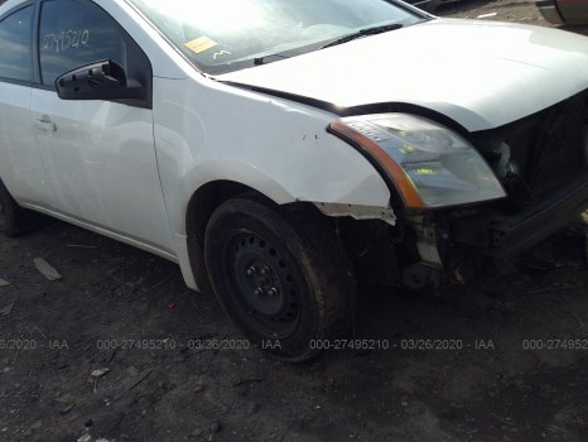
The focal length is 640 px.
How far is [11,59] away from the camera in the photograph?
4219 millimetres

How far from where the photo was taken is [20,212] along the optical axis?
16.2ft

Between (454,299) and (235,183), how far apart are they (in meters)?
1.28

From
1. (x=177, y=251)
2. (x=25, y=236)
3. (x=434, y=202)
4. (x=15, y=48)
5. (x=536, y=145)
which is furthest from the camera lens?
(x=25, y=236)

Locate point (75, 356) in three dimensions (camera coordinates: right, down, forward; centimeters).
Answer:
(-115, 71, 341)

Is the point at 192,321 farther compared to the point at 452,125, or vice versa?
the point at 192,321

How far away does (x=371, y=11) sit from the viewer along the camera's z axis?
3.66m

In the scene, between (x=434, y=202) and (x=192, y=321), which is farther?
(x=192, y=321)

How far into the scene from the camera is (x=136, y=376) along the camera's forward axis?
3.13m

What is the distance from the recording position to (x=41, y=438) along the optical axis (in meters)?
2.83

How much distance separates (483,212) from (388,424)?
894 millimetres

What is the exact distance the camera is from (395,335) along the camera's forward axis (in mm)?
3018

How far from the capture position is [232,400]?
2.82 meters

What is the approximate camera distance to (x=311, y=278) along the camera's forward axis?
2.51m

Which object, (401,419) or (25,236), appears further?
(25,236)

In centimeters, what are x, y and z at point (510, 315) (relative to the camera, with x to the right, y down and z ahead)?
(102, 44, 302)

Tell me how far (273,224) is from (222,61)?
881 millimetres

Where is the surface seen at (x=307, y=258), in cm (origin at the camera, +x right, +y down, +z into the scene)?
(5, 14, 249)

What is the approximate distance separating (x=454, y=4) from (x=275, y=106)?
12549 mm

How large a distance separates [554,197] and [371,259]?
779 mm

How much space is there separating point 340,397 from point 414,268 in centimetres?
65

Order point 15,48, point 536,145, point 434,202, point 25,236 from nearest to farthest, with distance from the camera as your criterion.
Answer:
point 434,202 → point 536,145 → point 15,48 → point 25,236

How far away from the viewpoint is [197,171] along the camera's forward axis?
9.06 ft
